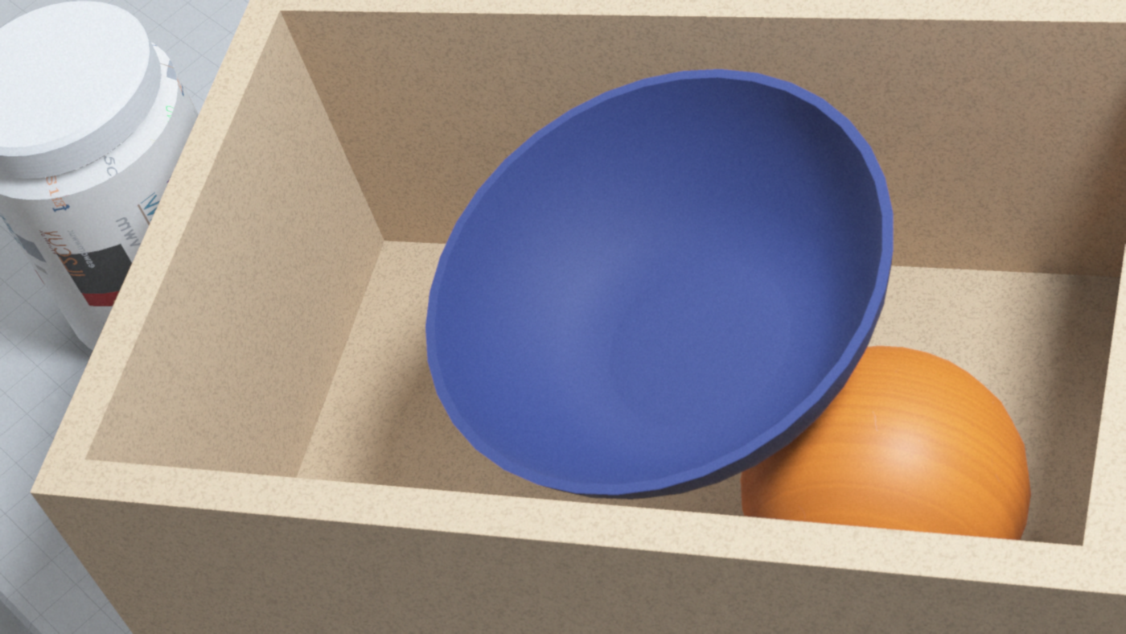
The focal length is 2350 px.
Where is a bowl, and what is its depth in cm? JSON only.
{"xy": [662, 286], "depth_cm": 70.2}
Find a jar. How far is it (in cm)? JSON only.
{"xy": [85, 148], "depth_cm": 75.4}
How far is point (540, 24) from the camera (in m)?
0.730
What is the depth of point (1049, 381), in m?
0.740
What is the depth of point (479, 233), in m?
0.697
